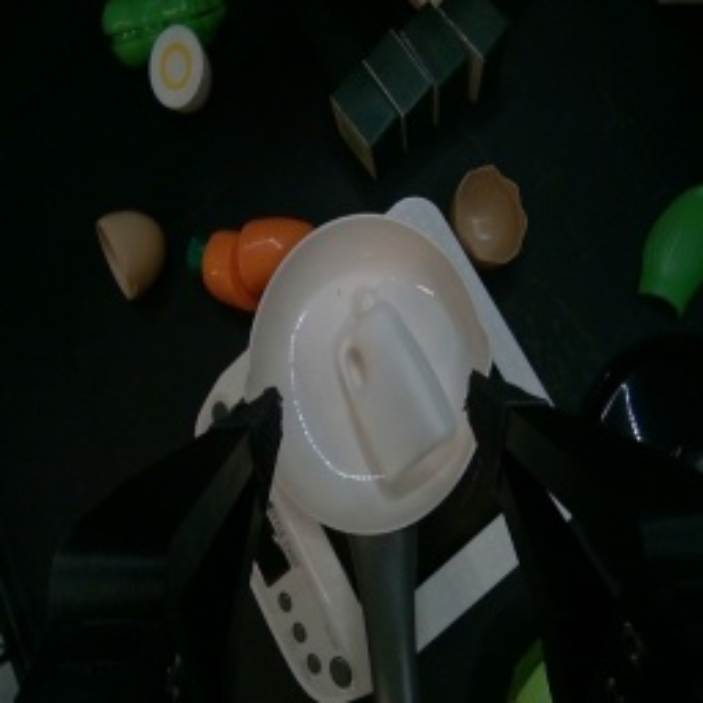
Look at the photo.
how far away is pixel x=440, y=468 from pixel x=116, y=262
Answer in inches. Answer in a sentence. Going straight from pixel x=116, y=262 to pixel x=440, y=468 covers 8.7 inches.
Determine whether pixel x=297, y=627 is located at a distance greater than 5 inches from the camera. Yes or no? Yes.
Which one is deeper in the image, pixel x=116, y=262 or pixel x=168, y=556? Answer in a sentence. Of the two, pixel x=168, y=556 and pixel x=116, y=262, the farther is pixel x=116, y=262.
